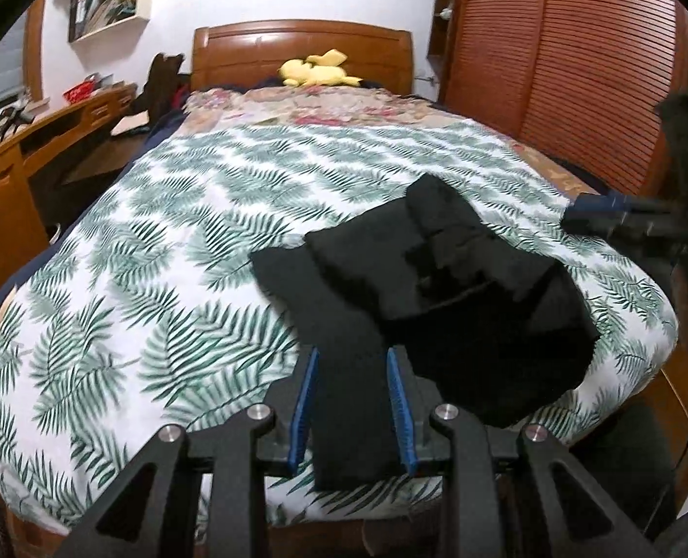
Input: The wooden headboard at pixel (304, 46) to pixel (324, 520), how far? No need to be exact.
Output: 2.11 meters
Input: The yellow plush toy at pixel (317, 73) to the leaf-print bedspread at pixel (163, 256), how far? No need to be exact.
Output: 1.60 meters
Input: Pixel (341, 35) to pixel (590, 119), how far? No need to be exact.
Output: 1.57 meters
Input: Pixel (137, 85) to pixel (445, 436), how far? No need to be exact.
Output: 2.35 meters
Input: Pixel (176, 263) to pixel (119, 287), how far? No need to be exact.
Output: 0.09 meters
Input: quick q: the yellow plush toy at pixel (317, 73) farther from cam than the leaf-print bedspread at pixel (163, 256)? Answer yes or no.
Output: yes
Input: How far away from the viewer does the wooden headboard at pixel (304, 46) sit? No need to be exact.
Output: 1.47 meters
